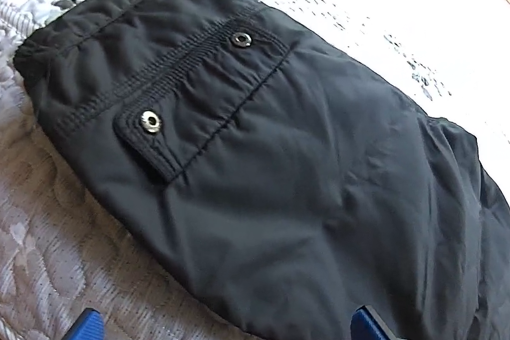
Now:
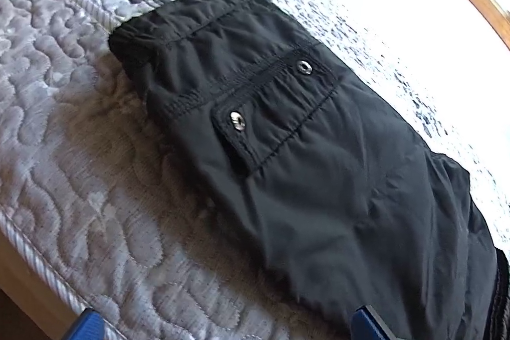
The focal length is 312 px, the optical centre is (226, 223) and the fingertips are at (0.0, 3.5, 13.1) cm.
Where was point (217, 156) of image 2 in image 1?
[124, 169]
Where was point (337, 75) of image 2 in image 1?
[290, 41]
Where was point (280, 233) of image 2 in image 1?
[210, 251]
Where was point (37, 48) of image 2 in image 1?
out of view
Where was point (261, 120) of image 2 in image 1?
[185, 113]
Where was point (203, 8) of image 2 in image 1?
out of view
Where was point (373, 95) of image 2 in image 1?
[343, 59]
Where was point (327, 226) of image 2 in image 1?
[282, 231]
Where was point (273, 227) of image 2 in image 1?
[200, 246]
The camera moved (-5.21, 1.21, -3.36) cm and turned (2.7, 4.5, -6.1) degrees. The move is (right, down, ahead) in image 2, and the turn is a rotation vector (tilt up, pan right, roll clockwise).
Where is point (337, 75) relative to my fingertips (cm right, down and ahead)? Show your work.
In image 1: (290, 41)
Lens distortion: too large to triangulate
Depth by eye ~ 23.1 cm
Right of the camera ~ 9.4 cm
Down from the camera ~ -12.5 cm
Offset = (right, down, depth) - fingertips = (9.4, -12.5, 23.1) - (0.0, 3.5, 13.1) = (9.4, -16.0, 10.0) cm
Between the fingers? no
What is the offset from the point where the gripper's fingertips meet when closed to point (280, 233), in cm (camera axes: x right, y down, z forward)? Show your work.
In image 1: (210, 251)
Lens distortion: small
Without the rotation = (210, 251) rotated by (-2.7, -4.5, 6.1) degrees = (181, 263)
Disparity in x = 181 - 280 = -99 px
Pixels from centre = 181 - 226 = -45 px
Depth = (focal length * move right - pixels from centre * move ahead) / disparity = (312 * (-5.21) - (-45) * (-3.36)) / (-99) = (-1625.52 - 151.2) / (-99) = -1776.72 / (-99) = 17.9 cm
Right of the camera = (x - centre x) * depth / focal length = (280 - 226) * 17.9 / 312 = 3.1 cm
Down from the camera = (y - centre y) * depth / focal length = (233 - 223) * 17.9 / 312 = 0.6 cm
Offset = (right, down, depth) - fingertips = (3.1, 0.6, 17.9) - (0.0, 3.5, 13.1) = (3.1, -2.9, 4.8) cm
Between the fingers? no
